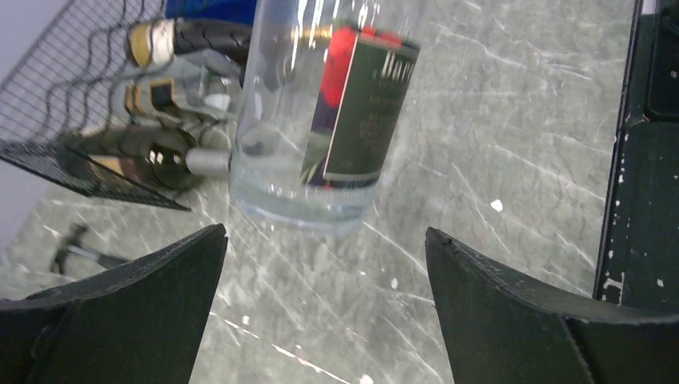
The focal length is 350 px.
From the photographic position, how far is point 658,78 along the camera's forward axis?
10.93 inches

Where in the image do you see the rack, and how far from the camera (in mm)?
(56, 104), 491 mm

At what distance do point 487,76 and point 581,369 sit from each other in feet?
1.118

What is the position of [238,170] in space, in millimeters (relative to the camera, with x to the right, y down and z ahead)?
(-52, -12, 180)

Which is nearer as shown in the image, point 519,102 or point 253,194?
point 253,194

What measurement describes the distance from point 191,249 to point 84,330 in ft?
0.163

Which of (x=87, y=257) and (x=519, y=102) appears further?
(x=87, y=257)

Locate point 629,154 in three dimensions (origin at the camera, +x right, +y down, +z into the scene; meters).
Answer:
(0.226, -0.031, 0.265)

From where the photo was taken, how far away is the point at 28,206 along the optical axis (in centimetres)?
52.5

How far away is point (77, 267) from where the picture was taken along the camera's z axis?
433 mm

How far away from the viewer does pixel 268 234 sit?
0.353 m

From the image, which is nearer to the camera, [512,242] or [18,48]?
[512,242]

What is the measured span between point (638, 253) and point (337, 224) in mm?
212

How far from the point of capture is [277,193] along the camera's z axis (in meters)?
0.182

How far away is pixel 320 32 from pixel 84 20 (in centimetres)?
51.8

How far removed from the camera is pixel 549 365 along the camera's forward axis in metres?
0.063

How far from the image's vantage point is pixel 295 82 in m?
0.161

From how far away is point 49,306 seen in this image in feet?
0.204
